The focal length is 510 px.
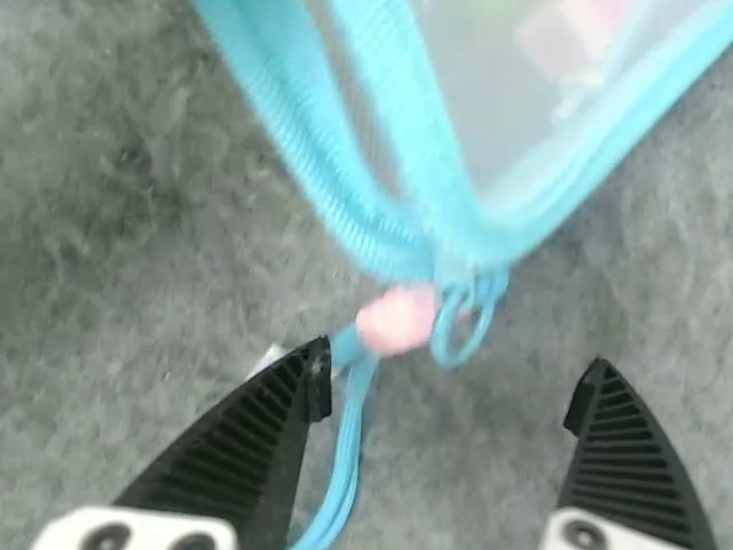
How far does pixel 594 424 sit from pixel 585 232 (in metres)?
0.096

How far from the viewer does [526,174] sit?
174mm

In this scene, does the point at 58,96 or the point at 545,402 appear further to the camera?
the point at 545,402

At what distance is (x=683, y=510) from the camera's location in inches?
3.18

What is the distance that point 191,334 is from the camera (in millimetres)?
165

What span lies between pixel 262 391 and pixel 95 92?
4.31 inches

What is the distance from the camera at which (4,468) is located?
0.526ft

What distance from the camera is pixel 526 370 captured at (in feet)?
0.596

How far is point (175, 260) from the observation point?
162mm

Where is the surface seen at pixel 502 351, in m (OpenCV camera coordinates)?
(0.044, 0.026, 0.180)

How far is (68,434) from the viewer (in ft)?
0.532

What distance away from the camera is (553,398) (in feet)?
0.603

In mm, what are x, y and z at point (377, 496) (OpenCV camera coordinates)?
(0, 75, 176)

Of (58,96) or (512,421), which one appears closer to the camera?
(58,96)

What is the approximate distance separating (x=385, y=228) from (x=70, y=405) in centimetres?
11.3

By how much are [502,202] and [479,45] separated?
0.053m

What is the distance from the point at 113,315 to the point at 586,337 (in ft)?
0.521

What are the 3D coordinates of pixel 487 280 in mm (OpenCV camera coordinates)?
(36, 1, 166)

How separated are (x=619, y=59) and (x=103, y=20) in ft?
0.549

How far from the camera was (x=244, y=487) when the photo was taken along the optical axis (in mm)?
88
